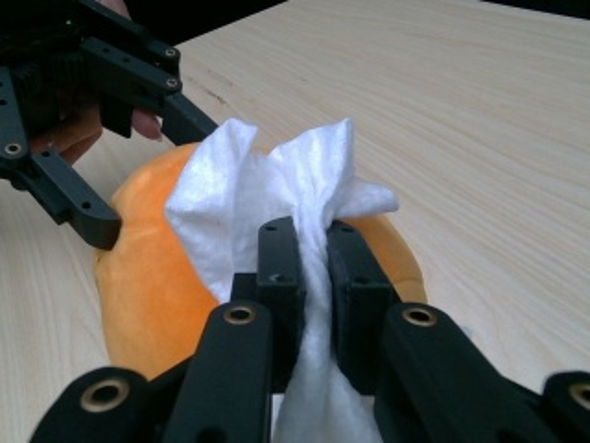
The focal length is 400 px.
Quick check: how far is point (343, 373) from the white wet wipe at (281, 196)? 2.0 inches.
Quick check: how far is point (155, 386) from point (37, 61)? 6.9 inches.
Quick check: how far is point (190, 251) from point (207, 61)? 17.5 inches.
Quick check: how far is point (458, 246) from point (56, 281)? 10.1 inches.
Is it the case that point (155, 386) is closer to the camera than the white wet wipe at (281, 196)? Yes.
